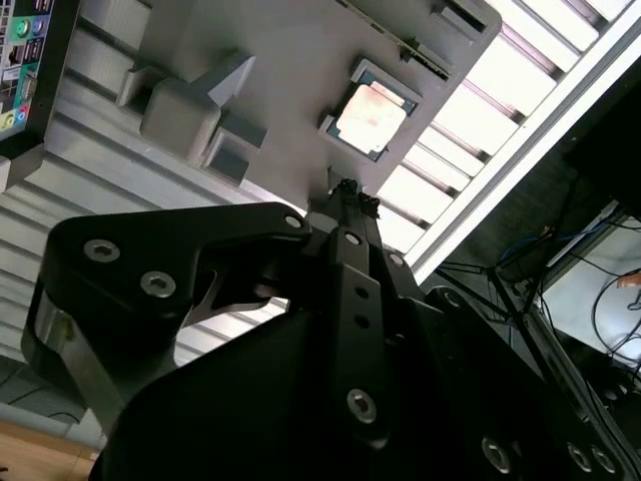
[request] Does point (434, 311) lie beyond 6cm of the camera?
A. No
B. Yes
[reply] B. Yes
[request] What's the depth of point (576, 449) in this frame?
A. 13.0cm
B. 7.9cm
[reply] B. 7.9cm
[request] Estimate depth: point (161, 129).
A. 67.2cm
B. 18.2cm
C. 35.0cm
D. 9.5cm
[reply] B. 18.2cm
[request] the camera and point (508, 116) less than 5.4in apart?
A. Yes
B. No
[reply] B. No
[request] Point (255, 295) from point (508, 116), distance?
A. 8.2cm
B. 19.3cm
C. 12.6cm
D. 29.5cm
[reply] D. 29.5cm
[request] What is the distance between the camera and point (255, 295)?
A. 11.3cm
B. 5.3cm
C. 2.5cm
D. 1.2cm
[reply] A. 11.3cm
